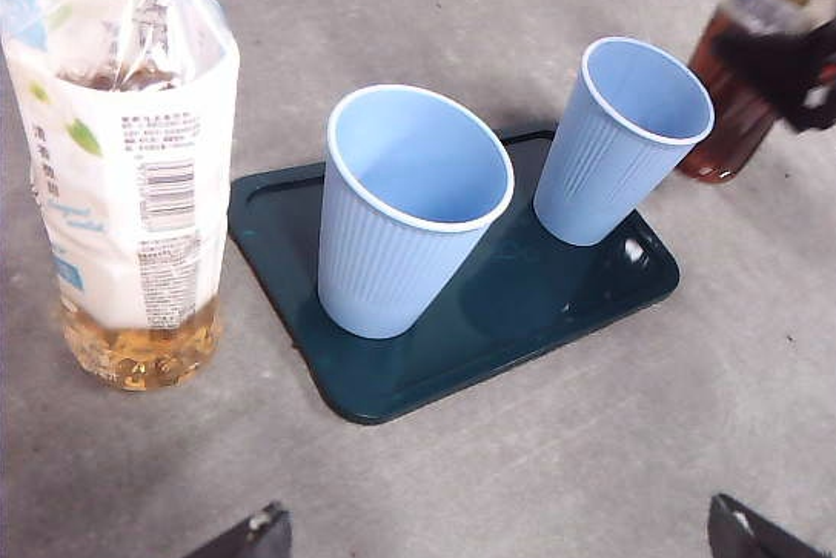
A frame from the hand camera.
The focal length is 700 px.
**Question:** Going from the top of the image toward the bottom, which do you get to later: the label located at (129, 165) or the bottle located at (123, 66)?
**Answer:** the label

**Question:** Turn this picture through a half turn: is the bottle located at (123, 66) then on the left or right of it?
**Answer:** right

**Question:** Turned upside down, would this picture show the label located at (129, 165) on the gripper's left?
**Answer:** no

